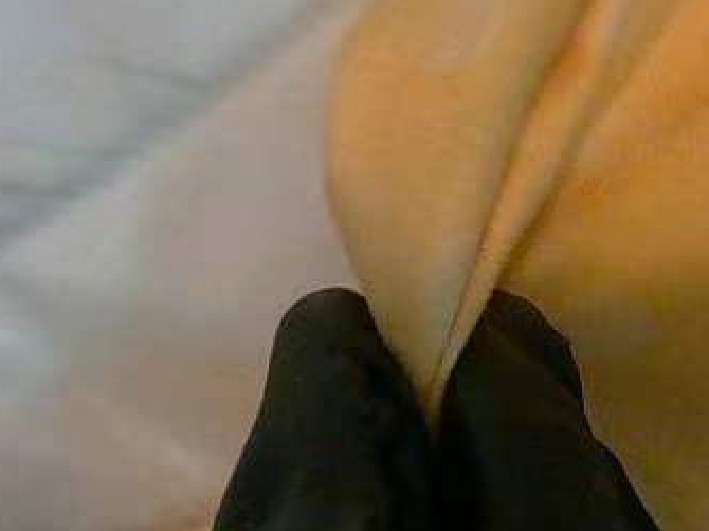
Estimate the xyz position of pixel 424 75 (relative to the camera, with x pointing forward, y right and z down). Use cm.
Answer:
(8.1, 0.7, -1.8)

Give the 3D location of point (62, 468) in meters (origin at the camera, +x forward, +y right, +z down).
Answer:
(0.161, -0.055, 0.038)

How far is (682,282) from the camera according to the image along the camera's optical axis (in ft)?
0.299

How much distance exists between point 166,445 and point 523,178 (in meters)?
0.099

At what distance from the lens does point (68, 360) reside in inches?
5.85

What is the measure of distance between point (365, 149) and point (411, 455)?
30 mm

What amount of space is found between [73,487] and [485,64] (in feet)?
0.407

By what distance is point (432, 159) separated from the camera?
0.077 m

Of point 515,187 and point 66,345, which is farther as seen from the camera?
point 66,345

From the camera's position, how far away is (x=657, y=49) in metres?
0.088

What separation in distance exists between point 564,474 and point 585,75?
40 mm

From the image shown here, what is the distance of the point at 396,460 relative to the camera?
2.56 inches

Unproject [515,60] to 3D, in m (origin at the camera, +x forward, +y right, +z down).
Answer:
(0.079, 0.015, -0.019)

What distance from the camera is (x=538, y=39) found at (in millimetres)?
80

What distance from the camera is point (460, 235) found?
0.075m

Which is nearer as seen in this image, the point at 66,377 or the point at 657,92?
the point at 657,92

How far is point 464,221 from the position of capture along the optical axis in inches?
2.97

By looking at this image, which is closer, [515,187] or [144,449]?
[515,187]

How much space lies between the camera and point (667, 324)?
92mm

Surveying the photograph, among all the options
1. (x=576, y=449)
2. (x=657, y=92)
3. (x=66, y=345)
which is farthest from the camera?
(x=66, y=345)

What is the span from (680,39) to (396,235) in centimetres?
3.8

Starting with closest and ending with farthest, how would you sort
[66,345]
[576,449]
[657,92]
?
[576,449] < [657,92] < [66,345]

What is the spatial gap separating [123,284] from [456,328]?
0.251ft
